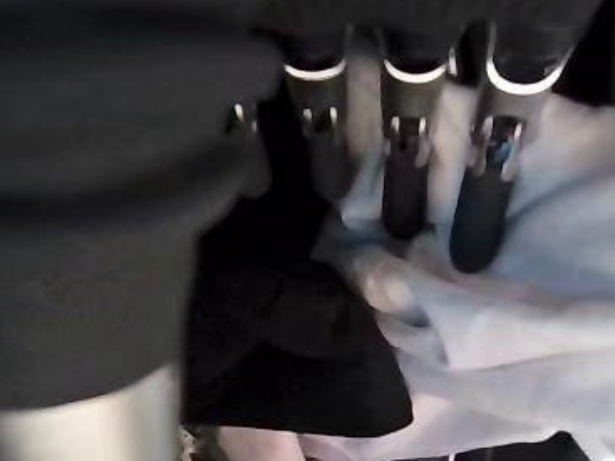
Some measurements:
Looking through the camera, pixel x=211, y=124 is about 6cm away.
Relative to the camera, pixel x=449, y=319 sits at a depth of 13cm.
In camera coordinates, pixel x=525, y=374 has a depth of 12cm.
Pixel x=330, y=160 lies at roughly 14cm from the camera.
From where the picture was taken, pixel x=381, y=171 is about 14cm away.
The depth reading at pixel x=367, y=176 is 14cm.
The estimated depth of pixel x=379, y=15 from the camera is 7cm.
